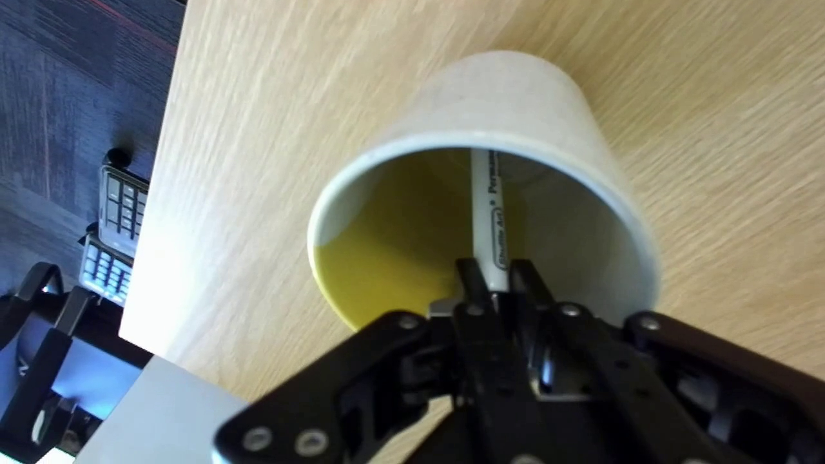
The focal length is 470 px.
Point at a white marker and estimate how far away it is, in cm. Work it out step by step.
Location: (488, 205)
Edges: (472, 221), (503, 219)
Size in pixels = sqrt((503 - 472)^2 + (221 - 219)^2) = 31 px
Real size ≈ 1.1 cm
Distance = focal length * real size / size in pixels = 470 * 1.1 / 31 = 16.7 cm
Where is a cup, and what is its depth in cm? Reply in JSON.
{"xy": [503, 104], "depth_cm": 12.7}
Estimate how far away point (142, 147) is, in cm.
131.5
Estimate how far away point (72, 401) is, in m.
1.318
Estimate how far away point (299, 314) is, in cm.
33.9
